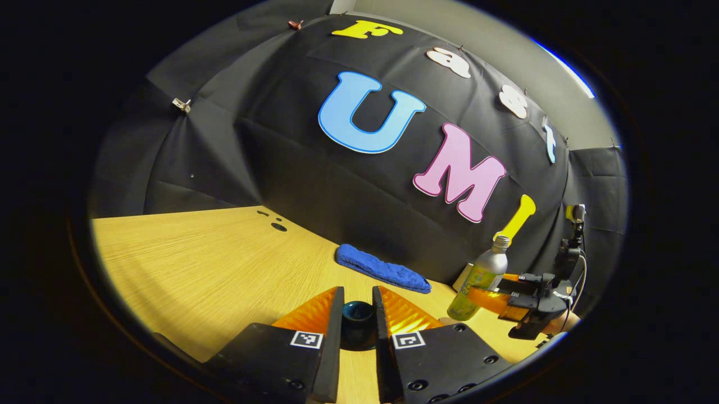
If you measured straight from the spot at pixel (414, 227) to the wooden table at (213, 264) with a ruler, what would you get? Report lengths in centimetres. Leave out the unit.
62.3
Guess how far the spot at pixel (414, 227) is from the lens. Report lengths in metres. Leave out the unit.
0.653
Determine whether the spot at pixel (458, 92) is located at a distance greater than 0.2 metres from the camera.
Yes
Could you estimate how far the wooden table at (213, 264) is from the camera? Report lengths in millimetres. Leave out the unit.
184
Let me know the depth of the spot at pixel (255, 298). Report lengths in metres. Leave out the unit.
0.174
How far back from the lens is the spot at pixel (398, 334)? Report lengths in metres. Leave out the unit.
0.064
